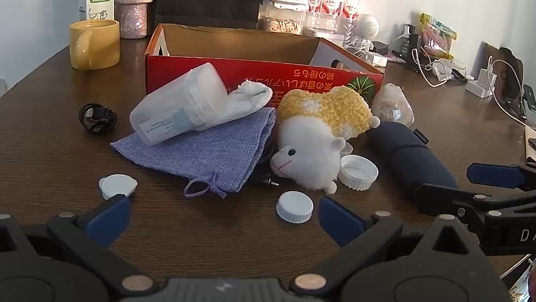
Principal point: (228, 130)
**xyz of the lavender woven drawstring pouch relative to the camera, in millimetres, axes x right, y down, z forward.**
(-5, 27, 240)

